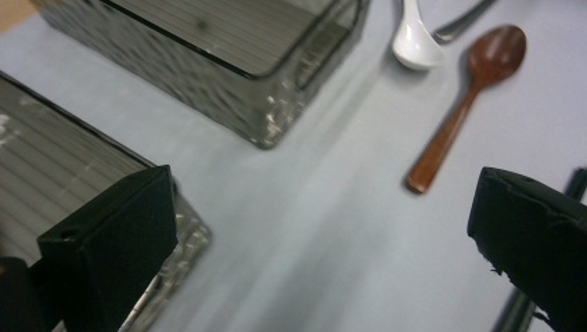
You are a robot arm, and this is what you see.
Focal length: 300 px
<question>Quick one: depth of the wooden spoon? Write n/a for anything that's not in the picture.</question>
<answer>23.3 cm</answer>
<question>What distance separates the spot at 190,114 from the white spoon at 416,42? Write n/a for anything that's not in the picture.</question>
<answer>20.1 cm</answer>
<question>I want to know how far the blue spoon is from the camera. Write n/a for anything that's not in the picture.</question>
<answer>n/a</answer>
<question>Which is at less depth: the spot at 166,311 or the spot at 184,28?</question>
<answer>the spot at 166,311</answer>
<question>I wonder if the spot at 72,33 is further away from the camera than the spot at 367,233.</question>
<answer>yes</answer>
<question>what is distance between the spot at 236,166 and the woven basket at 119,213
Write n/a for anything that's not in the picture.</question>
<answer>n/a</answer>
